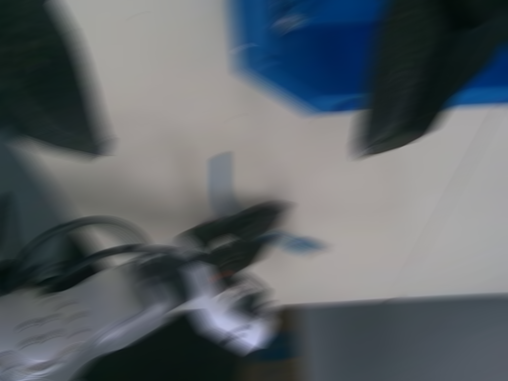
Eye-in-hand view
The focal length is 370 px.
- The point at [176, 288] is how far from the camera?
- 31.3 centimetres.
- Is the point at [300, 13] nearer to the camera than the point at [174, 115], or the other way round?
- The point at [300, 13].
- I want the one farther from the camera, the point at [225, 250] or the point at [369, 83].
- The point at [225, 250].
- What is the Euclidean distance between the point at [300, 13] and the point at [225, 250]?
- 20.6 centimetres.
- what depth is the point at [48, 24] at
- 7.5 centimetres.
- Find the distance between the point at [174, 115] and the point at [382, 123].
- 25.4 centimetres.
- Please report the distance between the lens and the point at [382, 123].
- 8.3 centimetres.
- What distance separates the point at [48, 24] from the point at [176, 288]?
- 26.6 centimetres.
